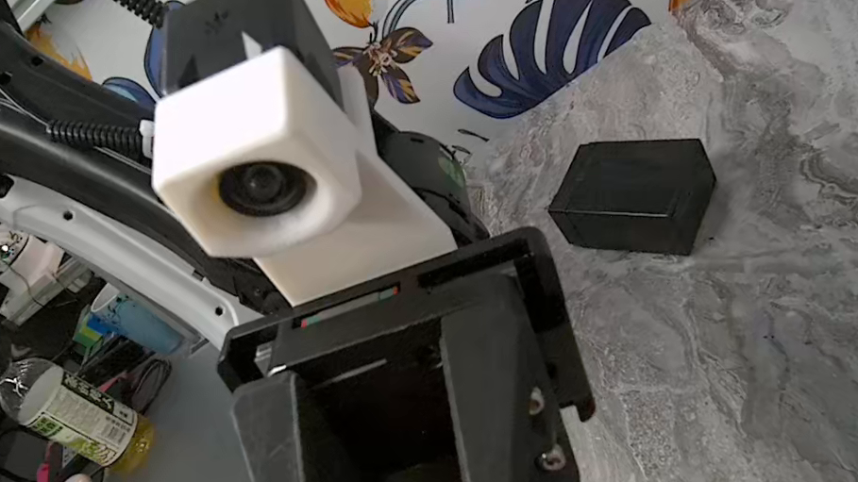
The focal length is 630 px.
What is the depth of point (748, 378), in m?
0.395
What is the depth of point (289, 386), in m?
0.161
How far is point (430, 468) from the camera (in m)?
0.182
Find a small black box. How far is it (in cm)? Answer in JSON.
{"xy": [630, 199], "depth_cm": 47.8}
